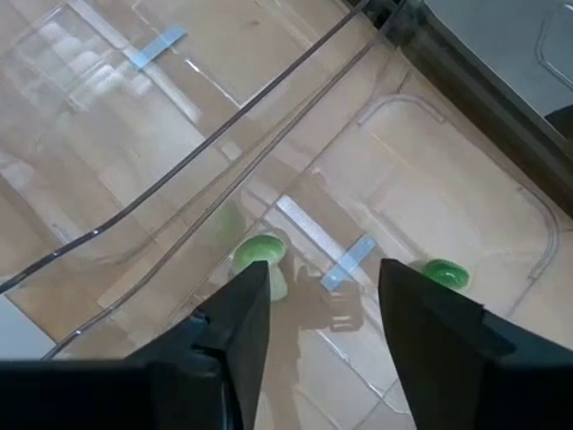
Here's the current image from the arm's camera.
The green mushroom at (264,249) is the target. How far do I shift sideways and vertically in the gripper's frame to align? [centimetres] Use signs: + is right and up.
-2.1, -3.1
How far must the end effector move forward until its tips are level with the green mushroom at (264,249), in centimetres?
8.6
